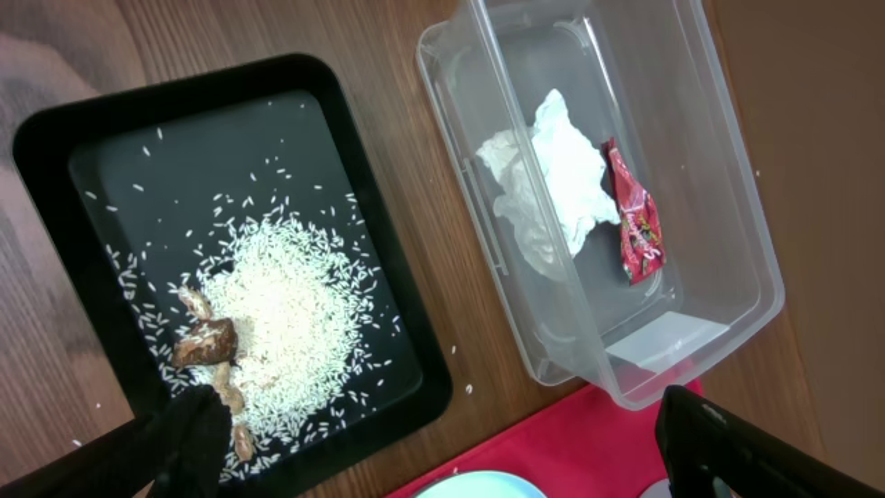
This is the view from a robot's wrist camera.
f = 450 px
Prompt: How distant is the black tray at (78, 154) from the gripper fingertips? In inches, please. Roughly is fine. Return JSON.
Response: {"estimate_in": 12}

